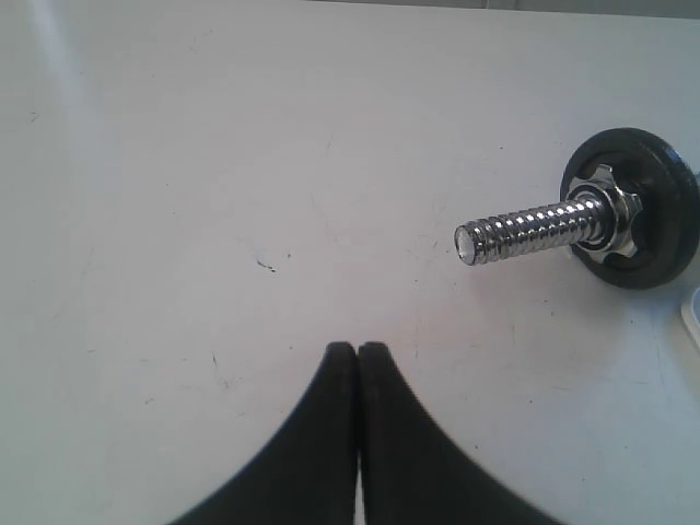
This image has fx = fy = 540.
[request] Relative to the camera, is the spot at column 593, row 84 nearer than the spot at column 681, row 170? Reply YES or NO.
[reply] NO
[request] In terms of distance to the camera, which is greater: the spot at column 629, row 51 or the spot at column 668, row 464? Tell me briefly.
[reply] The spot at column 629, row 51.
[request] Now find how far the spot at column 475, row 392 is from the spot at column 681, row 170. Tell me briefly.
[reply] Best guess: 15.2cm.
